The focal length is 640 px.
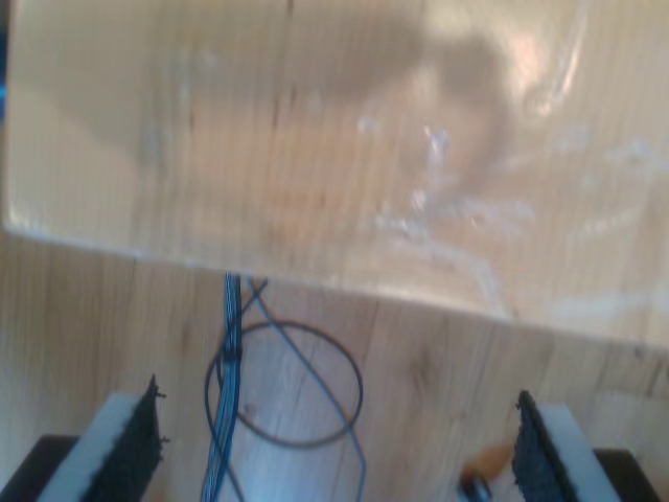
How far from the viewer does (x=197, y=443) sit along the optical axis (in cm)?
31.1

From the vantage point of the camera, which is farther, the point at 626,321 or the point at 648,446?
the point at 648,446

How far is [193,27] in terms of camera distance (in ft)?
0.67

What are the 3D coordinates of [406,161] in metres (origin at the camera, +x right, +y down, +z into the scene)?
(0.022, -0.030, 0.219)

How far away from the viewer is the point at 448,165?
0.22m

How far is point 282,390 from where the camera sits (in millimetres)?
304

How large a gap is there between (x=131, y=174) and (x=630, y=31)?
0.562ft

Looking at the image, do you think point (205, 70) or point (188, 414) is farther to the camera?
point (188, 414)

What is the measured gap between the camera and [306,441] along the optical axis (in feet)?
1.02

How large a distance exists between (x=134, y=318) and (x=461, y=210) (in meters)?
0.16

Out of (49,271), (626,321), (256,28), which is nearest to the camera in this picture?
(256,28)

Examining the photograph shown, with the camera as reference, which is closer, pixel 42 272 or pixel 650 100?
pixel 650 100

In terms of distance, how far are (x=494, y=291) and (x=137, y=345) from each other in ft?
0.54

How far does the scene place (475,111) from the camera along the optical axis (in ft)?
0.70

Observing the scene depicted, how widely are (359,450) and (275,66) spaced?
193mm

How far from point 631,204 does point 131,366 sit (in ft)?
0.74

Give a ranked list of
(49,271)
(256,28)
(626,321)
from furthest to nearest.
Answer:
(49,271), (626,321), (256,28)

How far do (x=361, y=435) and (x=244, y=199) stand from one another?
148mm

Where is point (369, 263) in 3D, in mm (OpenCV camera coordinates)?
(10, 5, 229)

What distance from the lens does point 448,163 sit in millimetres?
219

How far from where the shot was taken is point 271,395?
0.30 meters

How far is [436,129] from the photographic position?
0.21 metres

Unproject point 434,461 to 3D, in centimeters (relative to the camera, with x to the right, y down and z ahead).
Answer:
(4.6, 10.5, 31.7)
